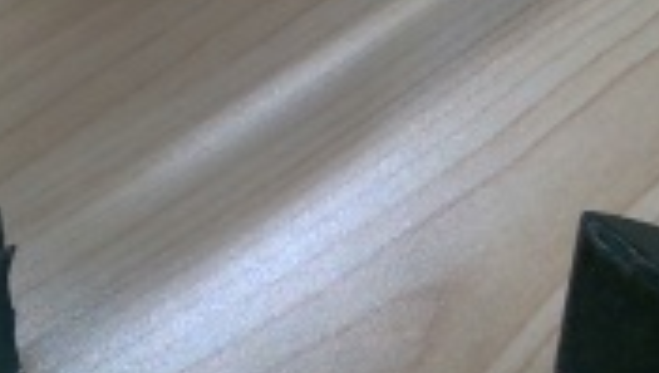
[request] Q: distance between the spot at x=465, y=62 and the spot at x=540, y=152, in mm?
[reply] about 22 mm
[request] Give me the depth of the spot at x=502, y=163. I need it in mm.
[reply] about 149 mm
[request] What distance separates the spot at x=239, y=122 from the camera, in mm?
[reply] about 140 mm
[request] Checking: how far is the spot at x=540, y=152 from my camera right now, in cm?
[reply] about 15.2 cm
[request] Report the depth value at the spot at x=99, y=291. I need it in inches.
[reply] about 4.6 in
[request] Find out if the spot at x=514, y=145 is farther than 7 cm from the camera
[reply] yes
